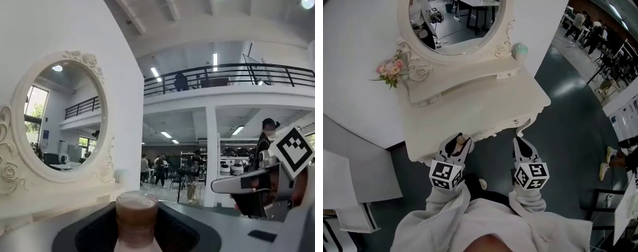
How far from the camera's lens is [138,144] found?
114.0cm

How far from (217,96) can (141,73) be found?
2.177 m

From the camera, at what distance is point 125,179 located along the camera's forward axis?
70.2cm

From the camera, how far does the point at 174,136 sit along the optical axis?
17.056 feet

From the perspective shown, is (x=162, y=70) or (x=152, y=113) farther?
(x=162, y=70)

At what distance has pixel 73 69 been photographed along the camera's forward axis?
1.641ft

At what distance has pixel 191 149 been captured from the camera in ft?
15.783

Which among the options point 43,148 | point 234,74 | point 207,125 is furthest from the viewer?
point 234,74

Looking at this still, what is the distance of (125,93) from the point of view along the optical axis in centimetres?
96.5

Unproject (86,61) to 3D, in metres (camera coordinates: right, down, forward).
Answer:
(-0.376, -0.377, 0.533)

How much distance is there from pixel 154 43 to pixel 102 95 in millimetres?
4469

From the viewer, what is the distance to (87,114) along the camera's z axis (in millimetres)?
582

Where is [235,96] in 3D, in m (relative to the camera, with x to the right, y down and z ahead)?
(1.908, -0.765, 2.655)

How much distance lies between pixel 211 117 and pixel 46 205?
3026mm

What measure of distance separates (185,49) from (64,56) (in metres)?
4.863

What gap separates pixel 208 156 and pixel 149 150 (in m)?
3.306

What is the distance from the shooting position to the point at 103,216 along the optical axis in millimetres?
58

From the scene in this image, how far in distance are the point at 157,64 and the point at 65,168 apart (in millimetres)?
5269

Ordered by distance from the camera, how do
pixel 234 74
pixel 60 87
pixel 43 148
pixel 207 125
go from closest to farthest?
pixel 43 148 < pixel 60 87 < pixel 207 125 < pixel 234 74

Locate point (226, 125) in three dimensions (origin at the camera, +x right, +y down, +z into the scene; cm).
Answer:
(263.6, -9.3, 419.0)

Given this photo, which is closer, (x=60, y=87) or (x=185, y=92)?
(x=60, y=87)

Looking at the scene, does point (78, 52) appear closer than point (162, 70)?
Yes

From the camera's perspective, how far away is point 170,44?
12.659 feet
